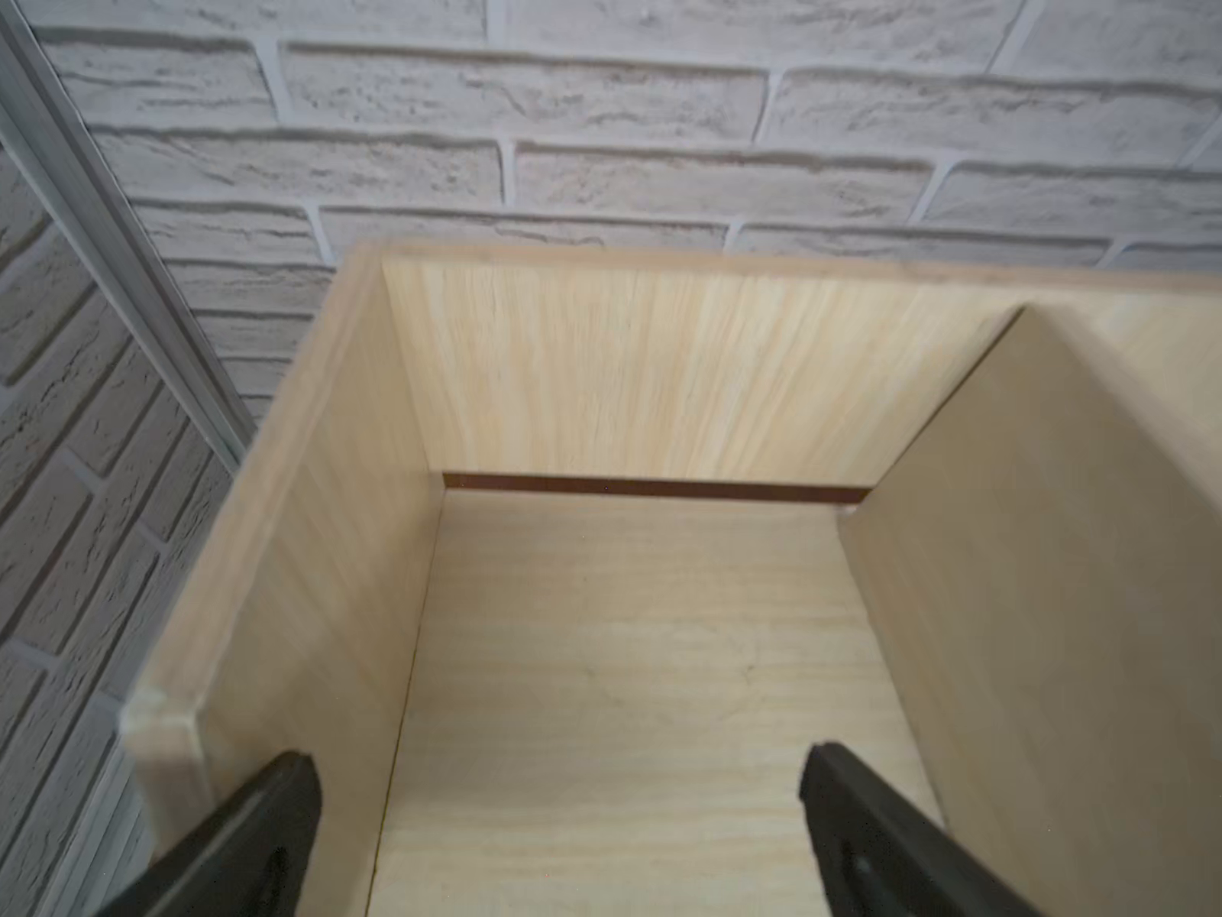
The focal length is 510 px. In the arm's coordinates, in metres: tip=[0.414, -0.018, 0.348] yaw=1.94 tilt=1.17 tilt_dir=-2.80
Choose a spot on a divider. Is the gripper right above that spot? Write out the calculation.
Divider: at (1082, 584)
Spot straight below the gripper: (550, 826)
Error right in the picture ≈ 0.136 m
Error up in the picture ≈ 0.042 m
Picture right, in the arm's axes = (cos(yaw), sin(yaw)) = (cos(1.94), sin(1.94)) = (-0.361, 0.933)
Picture up, in the arm's axes = (-sin(yaw), cos(yaw)) = (-0.933, -0.361)
Move = error right × picture right + error up × picture up = 0.136 × (-0.361, 0.933) + 0.042 × (-0.933, -0.361) = (-0.088, 0.112) m
Target = tip + move = (0.414, -0.018) + (-0.088, 0.112) = (0.326, 0.094) m
Distance to move = √((-0.088)² + 0.112²) = 0.142 m
Lined up (within 0.02 m)? 0.142 ≥ 0.02, so no
